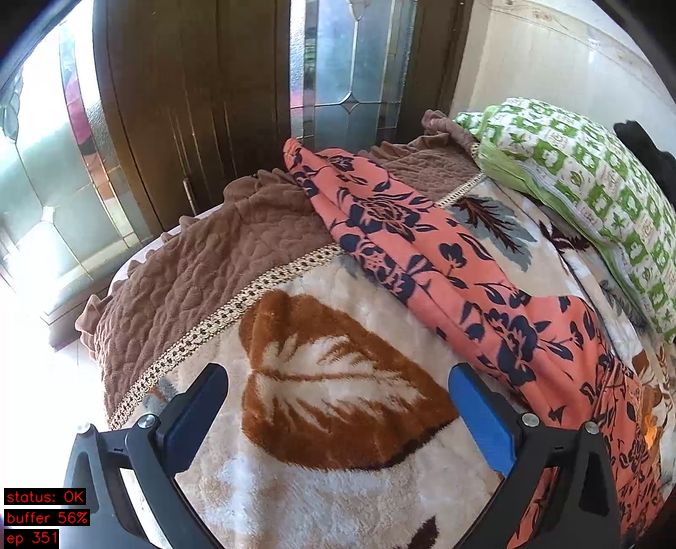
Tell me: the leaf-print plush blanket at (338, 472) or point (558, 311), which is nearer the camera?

The leaf-print plush blanket at (338, 472)

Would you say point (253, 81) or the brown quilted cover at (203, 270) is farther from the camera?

Point (253, 81)

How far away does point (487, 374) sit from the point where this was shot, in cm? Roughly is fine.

15cm

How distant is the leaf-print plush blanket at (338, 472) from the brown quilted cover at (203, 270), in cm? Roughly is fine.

17cm

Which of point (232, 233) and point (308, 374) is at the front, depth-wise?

Point (308, 374)

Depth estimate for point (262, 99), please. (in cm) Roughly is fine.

45cm

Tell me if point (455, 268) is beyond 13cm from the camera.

Yes

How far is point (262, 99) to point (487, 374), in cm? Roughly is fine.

63cm

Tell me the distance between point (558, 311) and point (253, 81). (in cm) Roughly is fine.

64cm

